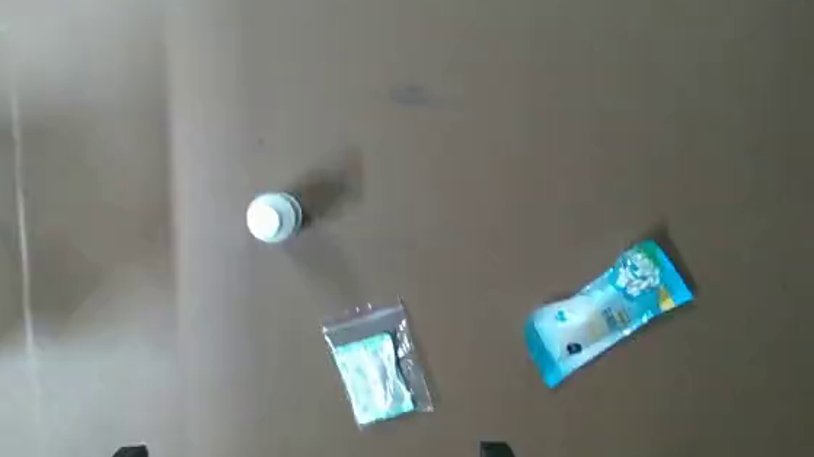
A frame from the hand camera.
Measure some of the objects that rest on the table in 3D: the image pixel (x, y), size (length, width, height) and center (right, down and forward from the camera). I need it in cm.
1. white bottle: [275, 217]; [4.3, 4.0, 9.7]; [-12.3, -1.3, 53.6] cm

